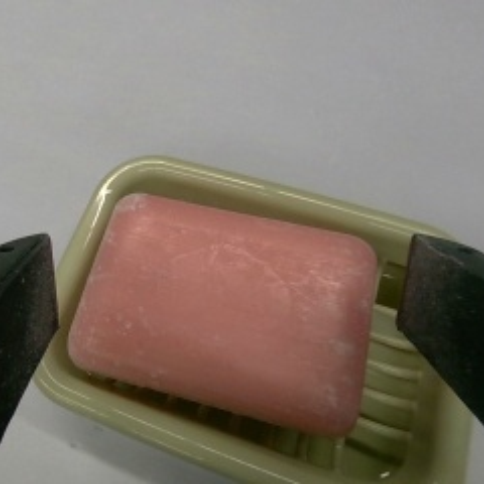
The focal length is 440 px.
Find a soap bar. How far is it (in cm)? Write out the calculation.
Location: (224, 307)
Endpoints: (88, 278), (367, 342)
Span in pixels = √((367 - 88)² + (342 - 278)²) = 286 px
Actual span ≈ 7.5 cm
Depth = focal length × actual span / span in pixels = 440 × 7.5 / 286 = 11.5 cm
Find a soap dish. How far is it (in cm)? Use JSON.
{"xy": [404, 446], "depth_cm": 11.8}
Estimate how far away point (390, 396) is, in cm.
12.6
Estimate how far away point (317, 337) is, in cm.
10.9
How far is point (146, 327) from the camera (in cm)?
11.4
